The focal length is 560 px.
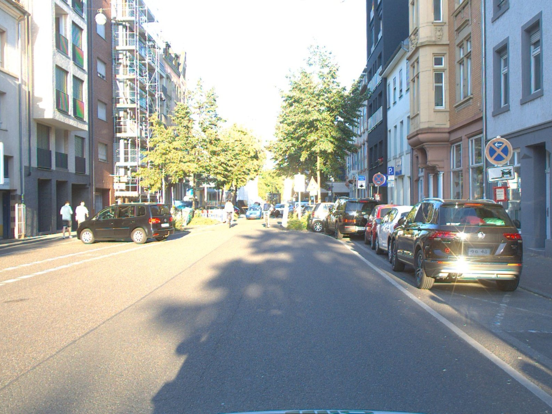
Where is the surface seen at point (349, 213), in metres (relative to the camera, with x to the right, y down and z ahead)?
(3.04, 0.27, 22.98)

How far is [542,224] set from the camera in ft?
53.1

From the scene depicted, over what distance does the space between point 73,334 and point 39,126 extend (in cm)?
2580

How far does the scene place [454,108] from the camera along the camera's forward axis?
23.4 meters

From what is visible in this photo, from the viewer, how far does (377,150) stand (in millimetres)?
42921

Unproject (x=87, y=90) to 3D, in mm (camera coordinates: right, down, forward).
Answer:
(-11222, -6584, 33639)

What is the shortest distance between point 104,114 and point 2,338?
3547 centimetres

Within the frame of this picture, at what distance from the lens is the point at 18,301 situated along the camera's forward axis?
32.6 ft

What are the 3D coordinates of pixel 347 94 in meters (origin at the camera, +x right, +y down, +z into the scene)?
(4.56, -6.81, 35.00)

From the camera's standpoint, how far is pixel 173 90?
63084 millimetres

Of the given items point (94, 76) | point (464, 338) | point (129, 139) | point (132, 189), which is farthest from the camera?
point (132, 189)

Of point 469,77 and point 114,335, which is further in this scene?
point 469,77

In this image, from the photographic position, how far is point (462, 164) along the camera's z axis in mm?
22950

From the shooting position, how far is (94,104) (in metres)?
37.5

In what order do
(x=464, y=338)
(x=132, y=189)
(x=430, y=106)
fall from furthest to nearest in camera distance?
(x=132, y=189) → (x=430, y=106) → (x=464, y=338)

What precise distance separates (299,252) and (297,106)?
62.3 ft

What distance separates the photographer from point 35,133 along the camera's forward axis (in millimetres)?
28973

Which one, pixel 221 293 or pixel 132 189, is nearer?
pixel 221 293

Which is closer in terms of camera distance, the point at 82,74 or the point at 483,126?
the point at 483,126

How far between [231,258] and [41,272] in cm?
500

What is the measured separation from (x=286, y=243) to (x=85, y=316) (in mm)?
14079

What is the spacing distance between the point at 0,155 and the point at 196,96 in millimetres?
22534

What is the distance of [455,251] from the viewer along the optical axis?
962cm
